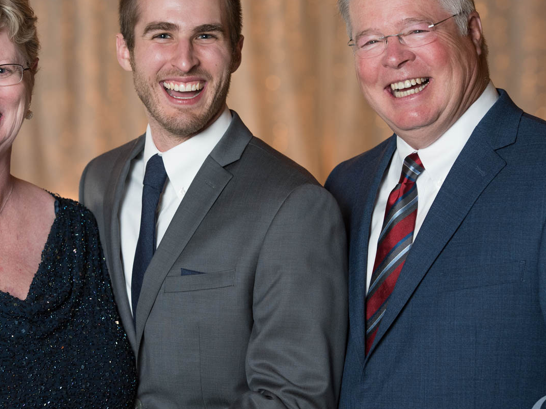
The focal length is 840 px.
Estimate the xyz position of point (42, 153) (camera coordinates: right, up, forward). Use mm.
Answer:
(-2323, 515, 8257)

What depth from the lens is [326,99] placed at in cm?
850

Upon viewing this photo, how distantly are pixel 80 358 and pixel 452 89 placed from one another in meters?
1.14

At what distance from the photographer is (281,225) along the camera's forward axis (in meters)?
2.06

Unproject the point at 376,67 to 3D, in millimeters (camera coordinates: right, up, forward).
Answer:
(263, 351, 2149)

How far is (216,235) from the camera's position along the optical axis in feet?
6.94

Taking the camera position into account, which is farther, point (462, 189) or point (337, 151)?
point (337, 151)

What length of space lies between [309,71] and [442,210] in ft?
21.7

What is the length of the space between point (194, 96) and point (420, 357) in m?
0.91

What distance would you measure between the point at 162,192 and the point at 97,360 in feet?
1.63

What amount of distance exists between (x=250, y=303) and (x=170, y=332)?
214 millimetres

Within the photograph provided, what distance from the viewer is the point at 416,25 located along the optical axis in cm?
212

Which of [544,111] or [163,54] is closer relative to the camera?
[163,54]

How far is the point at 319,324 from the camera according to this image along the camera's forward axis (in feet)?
6.64

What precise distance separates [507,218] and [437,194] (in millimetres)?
188

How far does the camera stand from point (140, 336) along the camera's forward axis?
214cm

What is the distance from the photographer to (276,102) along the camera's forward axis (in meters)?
8.46

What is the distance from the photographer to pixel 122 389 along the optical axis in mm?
2127

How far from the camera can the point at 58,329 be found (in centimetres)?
205

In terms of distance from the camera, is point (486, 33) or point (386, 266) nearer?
point (386, 266)

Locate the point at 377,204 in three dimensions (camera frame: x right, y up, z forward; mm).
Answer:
(278, 1, 2275)
